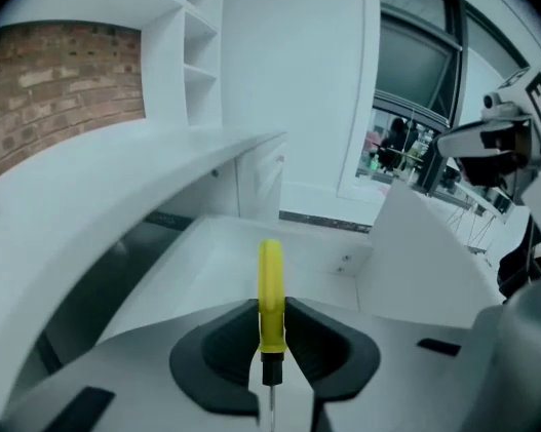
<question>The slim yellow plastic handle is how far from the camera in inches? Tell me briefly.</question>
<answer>I'd estimate 4.4 inches.</answer>
